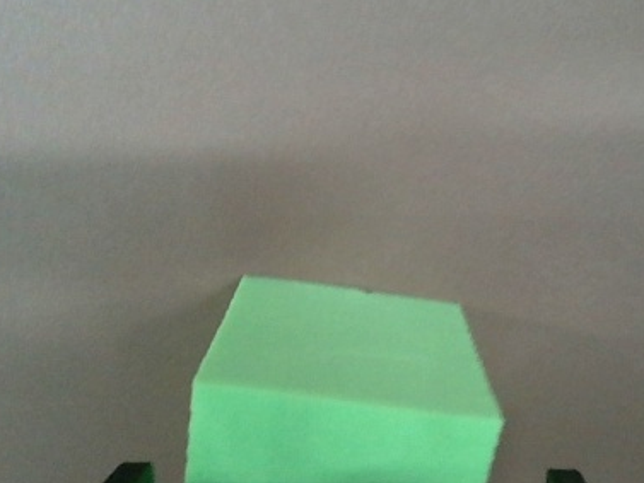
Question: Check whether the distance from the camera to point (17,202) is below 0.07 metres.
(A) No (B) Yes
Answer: (A) No

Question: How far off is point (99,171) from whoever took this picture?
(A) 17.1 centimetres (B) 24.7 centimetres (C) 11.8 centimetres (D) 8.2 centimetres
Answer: (A) 17.1 centimetres

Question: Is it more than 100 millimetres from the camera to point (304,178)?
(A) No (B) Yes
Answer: (B) Yes

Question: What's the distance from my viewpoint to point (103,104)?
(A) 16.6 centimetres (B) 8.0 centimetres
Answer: (A) 16.6 centimetres

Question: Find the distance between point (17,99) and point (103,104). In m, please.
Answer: 0.020 metres.

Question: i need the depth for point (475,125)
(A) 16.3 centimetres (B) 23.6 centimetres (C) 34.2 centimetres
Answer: (A) 16.3 centimetres

